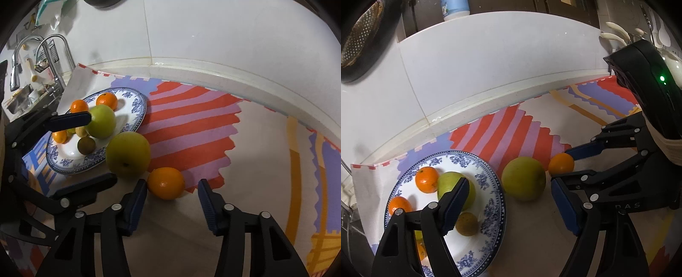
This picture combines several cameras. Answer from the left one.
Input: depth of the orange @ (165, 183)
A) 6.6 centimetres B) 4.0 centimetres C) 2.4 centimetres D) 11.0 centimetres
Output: D
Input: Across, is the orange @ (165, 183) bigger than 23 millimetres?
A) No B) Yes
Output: B
